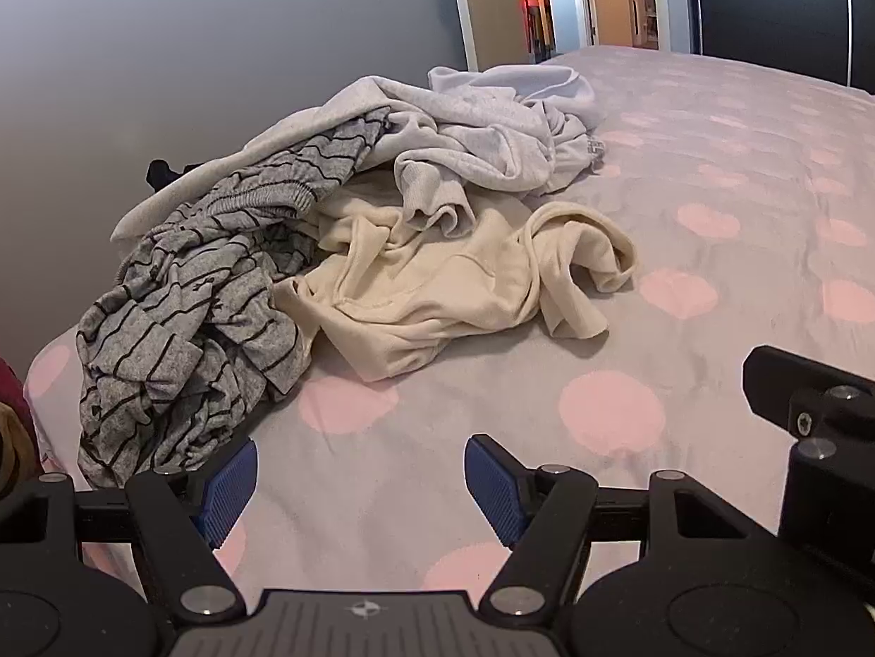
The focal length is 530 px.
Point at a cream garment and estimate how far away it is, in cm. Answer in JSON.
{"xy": [433, 300], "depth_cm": 37.5}
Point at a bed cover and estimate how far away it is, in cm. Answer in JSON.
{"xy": [770, 198], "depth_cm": 48.7}
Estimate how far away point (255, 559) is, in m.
0.288
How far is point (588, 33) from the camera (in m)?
3.180
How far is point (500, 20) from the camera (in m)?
2.179
